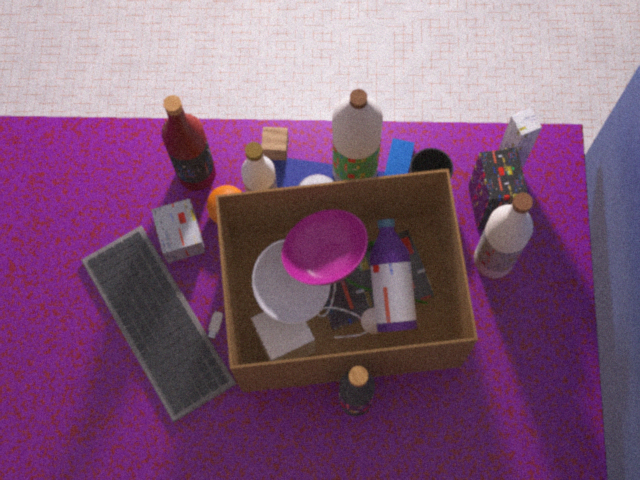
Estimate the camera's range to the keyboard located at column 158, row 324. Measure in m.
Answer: About 1.79 m
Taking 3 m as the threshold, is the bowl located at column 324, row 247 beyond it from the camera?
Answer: No
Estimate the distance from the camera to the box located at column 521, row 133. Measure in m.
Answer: About 1.69 m
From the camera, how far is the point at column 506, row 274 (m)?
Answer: About 1.82 m
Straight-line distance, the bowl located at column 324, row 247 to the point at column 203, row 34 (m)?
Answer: About 1.29 m
